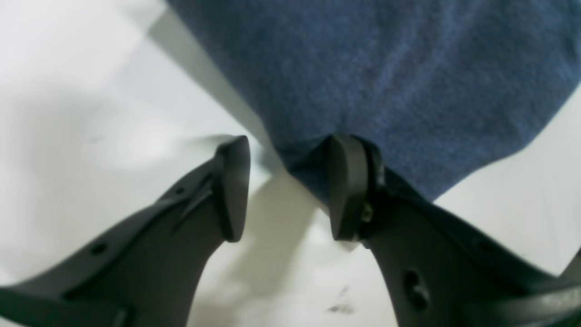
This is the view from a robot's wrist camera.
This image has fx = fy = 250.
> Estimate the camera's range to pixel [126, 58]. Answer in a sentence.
The distance from the camera to pixel [126, 58] comes out to 0.109 metres.
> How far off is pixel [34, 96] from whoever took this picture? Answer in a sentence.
Pixel [34, 96] sits 0.108 metres from the camera.
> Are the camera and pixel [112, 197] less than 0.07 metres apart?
no
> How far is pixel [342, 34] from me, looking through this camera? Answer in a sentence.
By my estimate, pixel [342, 34] is 0.114 metres from the camera.
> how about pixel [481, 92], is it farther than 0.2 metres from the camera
no
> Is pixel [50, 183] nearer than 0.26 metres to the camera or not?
yes
